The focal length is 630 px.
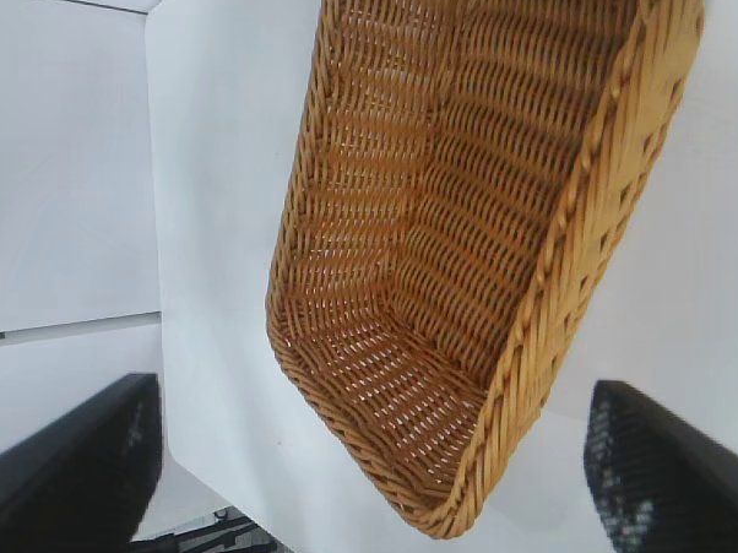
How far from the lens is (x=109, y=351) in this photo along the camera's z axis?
77.6 cm

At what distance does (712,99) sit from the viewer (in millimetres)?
253

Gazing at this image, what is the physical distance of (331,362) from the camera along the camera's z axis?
37.7 cm

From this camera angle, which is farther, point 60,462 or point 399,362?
point 399,362

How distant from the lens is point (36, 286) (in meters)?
0.72

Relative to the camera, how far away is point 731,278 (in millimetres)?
254

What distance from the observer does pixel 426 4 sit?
0.34 metres

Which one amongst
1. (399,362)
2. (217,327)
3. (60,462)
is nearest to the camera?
(60,462)

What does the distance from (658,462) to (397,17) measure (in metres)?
0.29

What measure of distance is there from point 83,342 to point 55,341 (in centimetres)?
3.1

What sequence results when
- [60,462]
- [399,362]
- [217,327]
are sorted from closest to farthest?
1. [60,462]
2. [399,362]
3. [217,327]

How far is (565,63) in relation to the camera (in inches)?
11.64

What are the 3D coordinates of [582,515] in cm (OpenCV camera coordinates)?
(10.7, 11.9, 32.1)

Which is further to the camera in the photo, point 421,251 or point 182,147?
point 182,147

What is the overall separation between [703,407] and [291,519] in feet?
1.28

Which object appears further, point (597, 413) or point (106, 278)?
point (106, 278)

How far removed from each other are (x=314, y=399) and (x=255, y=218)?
25.0 centimetres

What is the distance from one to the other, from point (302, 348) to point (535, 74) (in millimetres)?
199

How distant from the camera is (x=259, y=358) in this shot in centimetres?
57.9

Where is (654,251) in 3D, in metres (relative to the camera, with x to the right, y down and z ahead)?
(0.125, -0.011, 0.277)

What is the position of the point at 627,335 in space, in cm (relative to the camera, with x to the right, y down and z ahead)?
(11.8, 2.7, 29.1)

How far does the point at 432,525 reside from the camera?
27.0 centimetres

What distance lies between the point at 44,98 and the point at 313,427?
0.47 metres
